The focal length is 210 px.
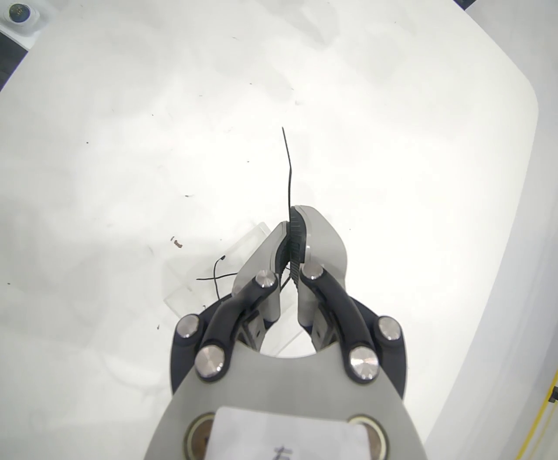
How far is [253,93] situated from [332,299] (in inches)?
7.81

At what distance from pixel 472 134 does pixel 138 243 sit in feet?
1.34

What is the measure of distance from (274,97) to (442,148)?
214 millimetres

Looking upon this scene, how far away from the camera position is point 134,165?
170 millimetres

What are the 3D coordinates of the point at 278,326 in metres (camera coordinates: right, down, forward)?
(-0.007, 0.106, 0.198)

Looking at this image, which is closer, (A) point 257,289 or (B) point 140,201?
(A) point 257,289

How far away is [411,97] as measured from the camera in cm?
24.4

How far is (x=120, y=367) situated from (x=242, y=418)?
0.20 metres

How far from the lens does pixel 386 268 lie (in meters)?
0.23

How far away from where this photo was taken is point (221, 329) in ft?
0.22

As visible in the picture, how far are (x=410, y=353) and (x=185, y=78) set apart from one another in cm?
37.3

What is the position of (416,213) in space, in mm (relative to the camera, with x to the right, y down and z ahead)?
(153, -4, 241)

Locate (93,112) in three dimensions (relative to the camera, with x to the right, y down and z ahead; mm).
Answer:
(-164, -89, 161)

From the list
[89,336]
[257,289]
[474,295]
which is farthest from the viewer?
[474,295]

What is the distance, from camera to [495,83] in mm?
282

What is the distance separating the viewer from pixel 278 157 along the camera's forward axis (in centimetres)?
20.3

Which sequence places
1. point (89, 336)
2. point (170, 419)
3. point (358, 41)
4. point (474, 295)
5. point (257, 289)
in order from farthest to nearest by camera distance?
point (474, 295)
point (358, 41)
point (89, 336)
point (257, 289)
point (170, 419)

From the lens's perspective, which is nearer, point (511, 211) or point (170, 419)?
point (170, 419)

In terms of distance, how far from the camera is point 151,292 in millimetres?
172

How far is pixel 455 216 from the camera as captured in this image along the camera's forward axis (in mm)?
254

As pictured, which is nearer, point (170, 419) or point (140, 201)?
point (170, 419)

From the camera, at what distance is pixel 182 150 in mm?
180

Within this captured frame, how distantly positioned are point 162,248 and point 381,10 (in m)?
0.36
